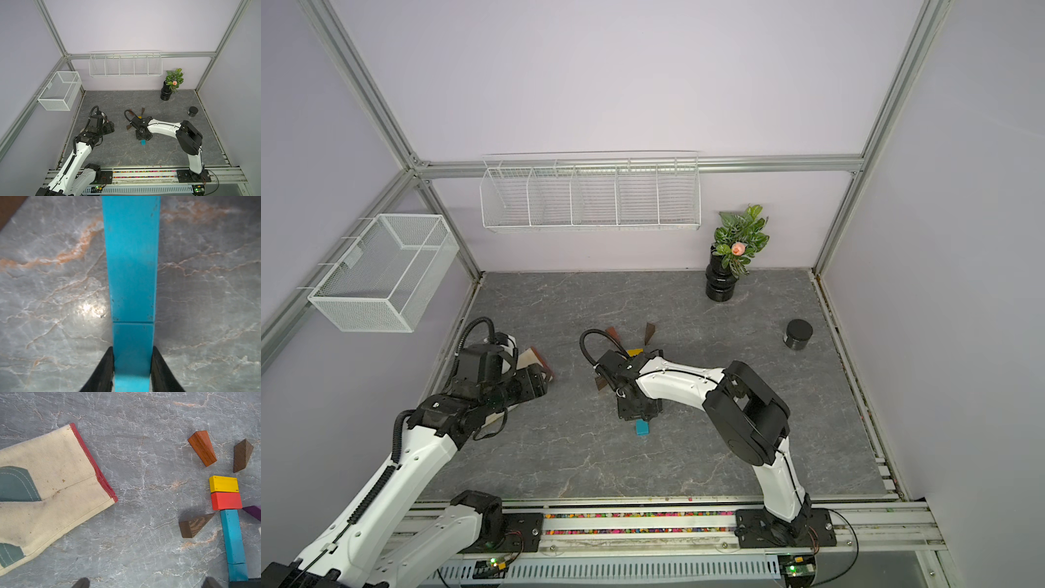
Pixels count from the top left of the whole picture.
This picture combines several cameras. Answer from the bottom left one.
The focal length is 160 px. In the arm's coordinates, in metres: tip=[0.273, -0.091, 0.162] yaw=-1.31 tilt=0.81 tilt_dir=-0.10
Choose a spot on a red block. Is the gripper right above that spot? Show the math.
Red block: pixel (225, 500)
Going straight down, the gripper lands at: (107, 561)
Error right in the picture: about 0.213 m
Error up in the picture: about 0.095 m
Picture right, in the arm's axes = (cos(yaw), sin(yaw)) = (cos(-1.31), sin(-1.31)) = (0.258, -0.966)
Picture up, in the arm's axes = (-sin(yaw), cos(yaw)) = (0.966, 0.258)
Move = error right * picture right + error up * picture up = 0.213 * (0.258, -0.966) + 0.095 * (0.966, 0.258) = (0.147, -0.181) m
Target = tip + move = (0.273, -0.091) + (0.147, -0.181) = (0.420, -0.272) m
Length of the move = sqrt(0.147^2 + (-0.181)^2) = 0.233 m
Lined up (within 0.02 m)? 0.233 >= 0.02, so no
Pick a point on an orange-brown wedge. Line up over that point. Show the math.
Orange-brown wedge: pixel (202, 448)
Going straight down, the gripper lands at: (107, 561)
Error right in the picture: about 0.166 m
Error up in the picture: about 0.187 m
Picture right, in the arm's axes = (cos(yaw), sin(yaw)) = (cos(-1.31), sin(-1.31)) = (0.258, -0.966)
Picture up, in the arm's axes = (-sin(yaw), cos(yaw)) = (0.966, 0.258)
Move = error right * picture right + error up * picture up = 0.166 * (0.258, -0.966) + 0.187 * (0.966, 0.258) = (0.223, -0.112) m
Target = tip + move = (0.273, -0.091) + (0.223, -0.112) = (0.496, -0.203) m
Length of the move = sqrt(0.223^2 + (-0.112)^2) = 0.250 m
Lined up already (within 0.02 m)? 0.250 >= 0.02, so no
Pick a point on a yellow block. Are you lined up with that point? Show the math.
Yellow block: pixel (224, 484)
Going straight down, the gripper lands at: (107, 561)
Error right in the picture: about 0.214 m
Error up in the picture: about 0.127 m
Picture right, in the arm's axes = (cos(yaw), sin(yaw)) = (cos(-1.31), sin(-1.31)) = (0.258, -0.966)
Picture up, in the arm's axes = (-sin(yaw), cos(yaw)) = (0.966, 0.258)
Move = error right * picture right + error up * picture up = 0.214 * (0.258, -0.966) + 0.127 * (0.966, 0.258) = (0.178, -0.174) m
Target = tip + move = (0.273, -0.091) + (0.178, -0.174) = (0.451, -0.265) m
Length of the move = sqrt(0.178^2 + (-0.174)^2) = 0.249 m
Lined up (within 0.02 m)? 0.249 >= 0.02, so no
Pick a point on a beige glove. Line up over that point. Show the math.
Beige glove: pixel (11, 507)
Going straight down, the gripper lands at: (107, 561)
Error right in the picture: about -0.118 m
Error up in the picture: about 0.062 m
Picture right, in the arm's axes = (cos(yaw), sin(yaw)) = (cos(-1.31), sin(-1.31)) = (0.258, -0.966)
Picture up, in the arm's axes = (-sin(yaw), cos(yaw)) = (0.966, 0.258)
Move = error right * picture right + error up * picture up = -0.118 * (0.258, -0.966) + 0.062 * (0.966, 0.258) = (0.029, 0.130) m
Target = tip + move = (0.273, -0.091) + (0.029, 0.130) = (0.302, 0.039) m
Length of the move = sqrt(0.029^2 + 0.130^2) = 0.133 m
Lined up already (within 0.02 m)? 0.133 >= 0.02, so no
